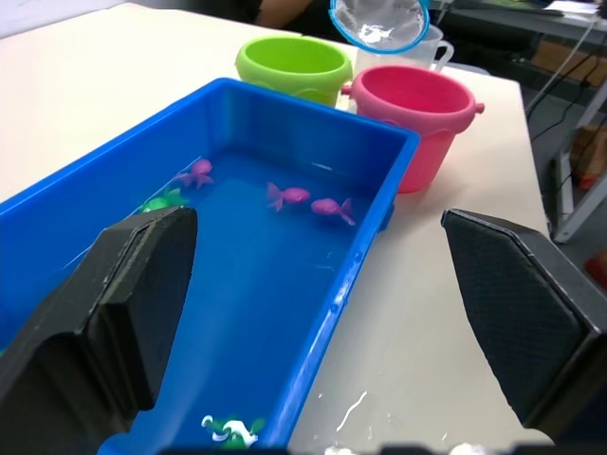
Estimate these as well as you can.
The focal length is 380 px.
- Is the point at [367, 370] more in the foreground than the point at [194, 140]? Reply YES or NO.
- YES
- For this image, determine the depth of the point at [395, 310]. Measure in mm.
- The point at [395, 310] is at a depth of 263 millimetres.
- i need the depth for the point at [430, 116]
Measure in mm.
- From the viewpoint of this photo, the point at [430, 116] is 304 millimetres away.
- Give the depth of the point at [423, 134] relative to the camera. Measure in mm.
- The camera sees the point at [423, 134] at a depth of 311 millimetres.
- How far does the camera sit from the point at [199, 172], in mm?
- The point at [199, 172] has a depth from the camera of 333 millimetres.
